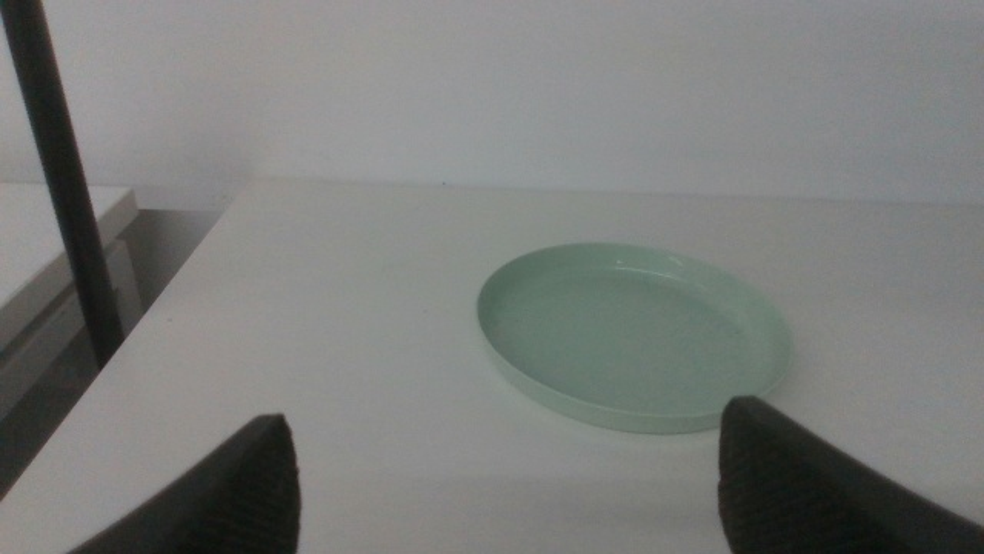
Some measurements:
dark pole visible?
Yes
